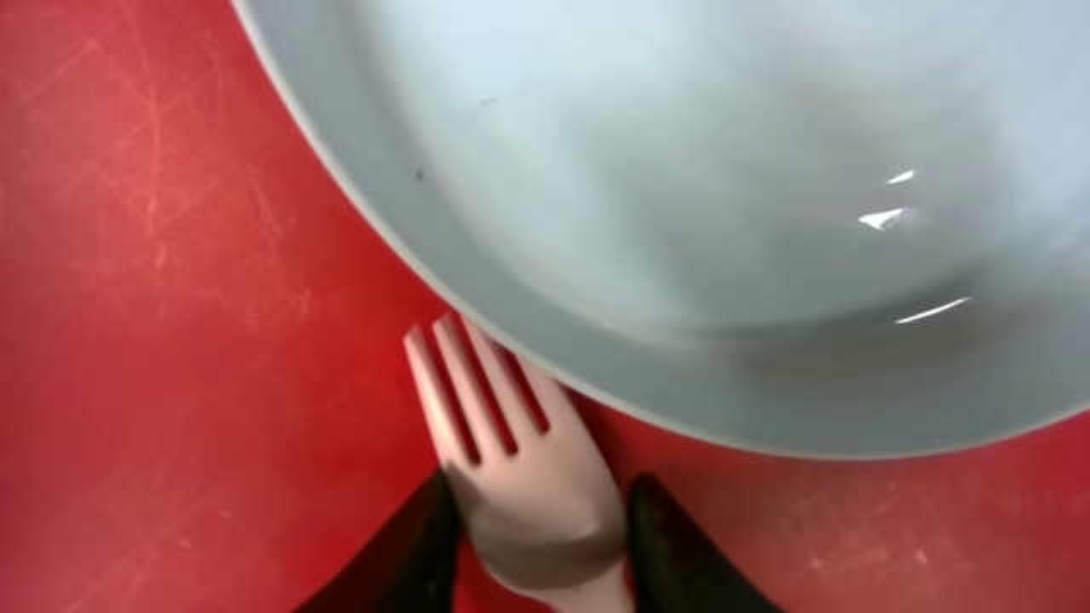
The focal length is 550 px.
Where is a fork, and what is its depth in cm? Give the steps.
Pixel: (535, 494)
Edge pixels: (455, 496), (591, 442)
Span in the image = √((591 - 455)² + (496 - 442)²) = 146 px
Actual span ≈ 2.3 cm
Depth = focal length · actual span / span in the image = 550 · 2.3 / 146 = 8.7 cm
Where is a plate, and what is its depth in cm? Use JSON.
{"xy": [736, 198], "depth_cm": 9.6}
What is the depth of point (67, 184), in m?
0.084
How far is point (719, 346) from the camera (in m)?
0.096
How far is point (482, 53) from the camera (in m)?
0.087
